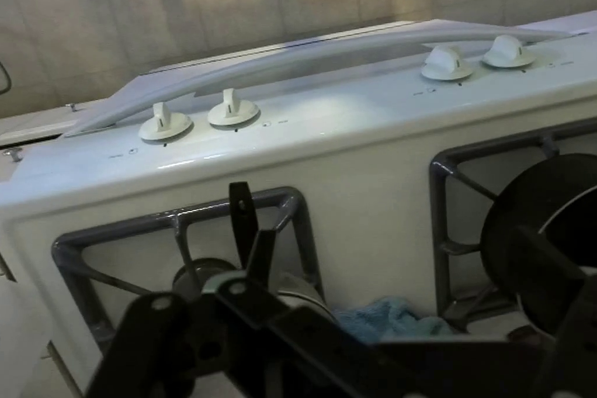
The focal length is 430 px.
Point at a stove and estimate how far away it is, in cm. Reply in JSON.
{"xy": [368, 144], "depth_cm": 45.0}
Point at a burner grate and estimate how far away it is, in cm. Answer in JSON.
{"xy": [467, 309], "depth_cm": 55.6}
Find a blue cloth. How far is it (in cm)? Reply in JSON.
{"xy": [384, 321], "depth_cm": 52.4}
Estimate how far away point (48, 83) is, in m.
1.24
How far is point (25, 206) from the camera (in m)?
0.41
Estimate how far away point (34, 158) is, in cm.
47.0
